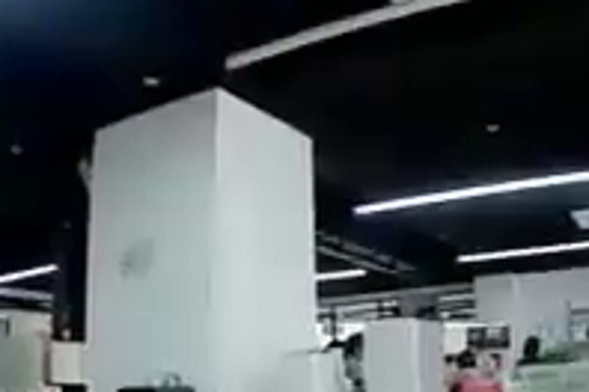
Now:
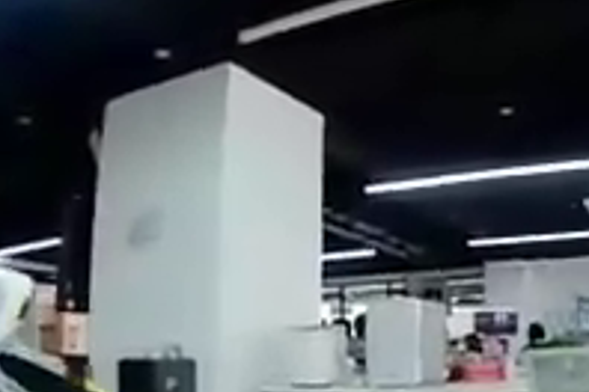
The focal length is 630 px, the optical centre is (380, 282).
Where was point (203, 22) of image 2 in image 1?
[192, 49]
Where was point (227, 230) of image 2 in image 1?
[221, 256]
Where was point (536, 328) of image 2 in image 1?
[532, 341]
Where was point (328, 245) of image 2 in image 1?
[321, 266]
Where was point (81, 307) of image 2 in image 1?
[78, 336]
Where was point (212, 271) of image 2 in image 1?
[208, 298]
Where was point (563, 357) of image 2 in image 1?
[561, 372]
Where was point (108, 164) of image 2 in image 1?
[99, 192]
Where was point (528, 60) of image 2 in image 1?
[513, 78]
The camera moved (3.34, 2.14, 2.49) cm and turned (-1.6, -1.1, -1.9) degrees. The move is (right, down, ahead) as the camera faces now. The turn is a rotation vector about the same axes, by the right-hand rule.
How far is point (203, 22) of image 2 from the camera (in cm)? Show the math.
Match in image 1: (192, 49)
Lens distortion: too large to triangulate
Estimated depth: about 323.0 cm
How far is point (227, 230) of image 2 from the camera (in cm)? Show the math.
Match in image 1: (221, 256)
Lens distortion: small
Corrected for the turn = (221, 256) rotated by (1.6, 1.1, 1.9) degrees = (235, 233)
Shift in x = 235 - 227 = 8 px, too small to triangulate
Estimated depth: about 335.3 cm
